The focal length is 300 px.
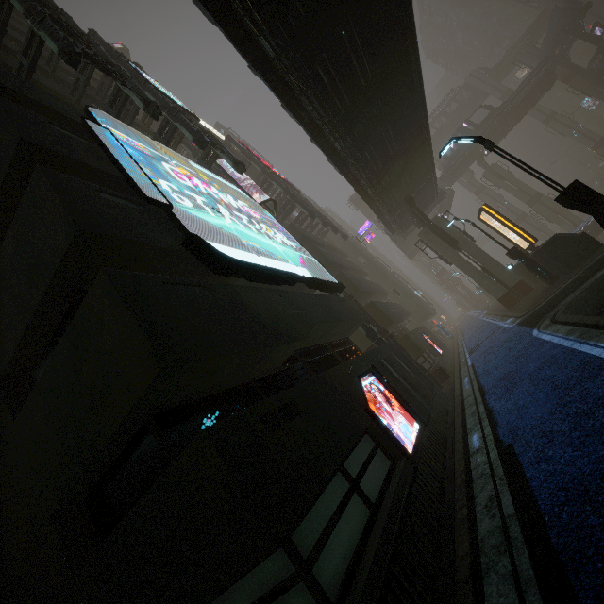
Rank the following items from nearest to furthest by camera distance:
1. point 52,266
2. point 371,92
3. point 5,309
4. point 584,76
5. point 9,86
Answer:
point 52,266 < point 5,309 < point 9,86 < point 371,92 < point 584,76

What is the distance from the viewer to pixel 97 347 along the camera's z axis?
4.71 m

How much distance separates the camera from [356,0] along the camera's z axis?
922 cm

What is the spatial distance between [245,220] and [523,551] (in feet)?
38.7

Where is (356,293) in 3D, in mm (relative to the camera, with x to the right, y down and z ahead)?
(3656, -604, 20344)

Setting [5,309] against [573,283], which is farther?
[573,283]

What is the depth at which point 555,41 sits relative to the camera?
40562mm

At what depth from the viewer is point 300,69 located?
379 inches

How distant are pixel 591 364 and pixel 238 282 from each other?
30.6 ft

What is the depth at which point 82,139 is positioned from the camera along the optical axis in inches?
326

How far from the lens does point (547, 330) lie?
10742mm

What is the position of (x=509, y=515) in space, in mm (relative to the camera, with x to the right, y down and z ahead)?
(3049, 3146, 4445)

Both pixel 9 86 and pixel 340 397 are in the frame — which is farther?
pixel 9 86

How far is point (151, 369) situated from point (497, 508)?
5.71 metres

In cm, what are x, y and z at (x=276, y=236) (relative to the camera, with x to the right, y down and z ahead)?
(-116, -303, 1395)

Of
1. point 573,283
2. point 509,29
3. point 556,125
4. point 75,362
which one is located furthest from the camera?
point 509,29

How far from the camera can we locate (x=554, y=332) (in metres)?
9.99

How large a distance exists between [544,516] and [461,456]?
3.64 meters

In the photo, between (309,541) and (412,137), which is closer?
(309,541)

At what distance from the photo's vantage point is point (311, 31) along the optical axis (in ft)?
29.6

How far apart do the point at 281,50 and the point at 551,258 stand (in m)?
17.0

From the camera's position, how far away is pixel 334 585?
368cm

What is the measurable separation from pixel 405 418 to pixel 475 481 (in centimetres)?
235
